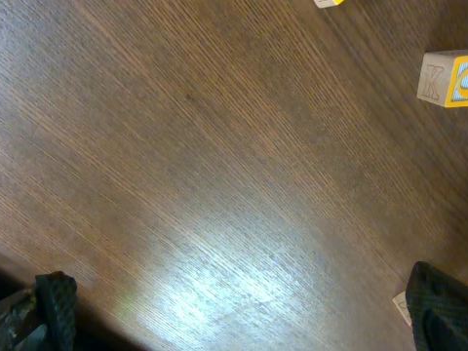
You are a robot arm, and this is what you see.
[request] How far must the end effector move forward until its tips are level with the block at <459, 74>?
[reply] 124 mm
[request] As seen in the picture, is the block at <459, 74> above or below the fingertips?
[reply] Above
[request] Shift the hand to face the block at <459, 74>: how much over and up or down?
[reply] Right 136 mm; up 44 mm
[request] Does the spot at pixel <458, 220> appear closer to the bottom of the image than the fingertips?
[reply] No
